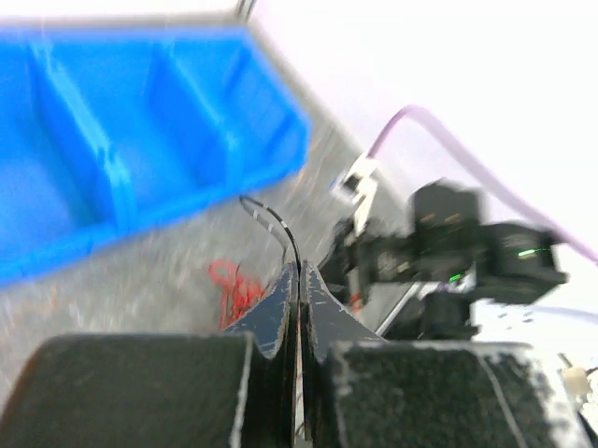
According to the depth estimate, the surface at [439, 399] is 30 millimeters from the camera.
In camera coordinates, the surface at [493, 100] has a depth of 640 millimeters.
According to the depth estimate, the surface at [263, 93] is 595 millimeters from the camera.
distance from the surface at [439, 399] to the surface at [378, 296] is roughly 628 millimeters
